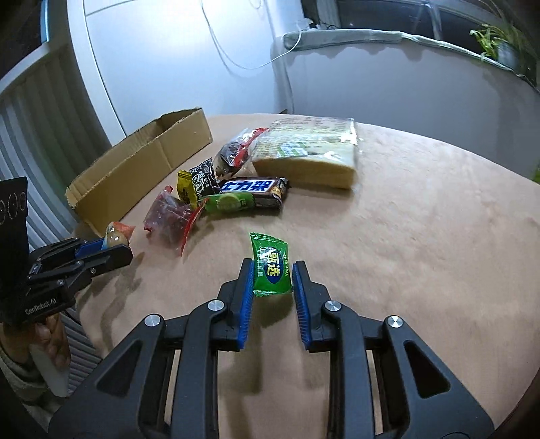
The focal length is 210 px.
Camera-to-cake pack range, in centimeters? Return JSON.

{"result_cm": 18.8}

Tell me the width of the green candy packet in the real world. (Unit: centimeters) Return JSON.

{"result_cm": 2.1}

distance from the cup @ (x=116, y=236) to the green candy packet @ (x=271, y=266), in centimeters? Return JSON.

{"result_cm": 13.0}

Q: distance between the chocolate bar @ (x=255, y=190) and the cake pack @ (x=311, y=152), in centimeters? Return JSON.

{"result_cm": 6.4}

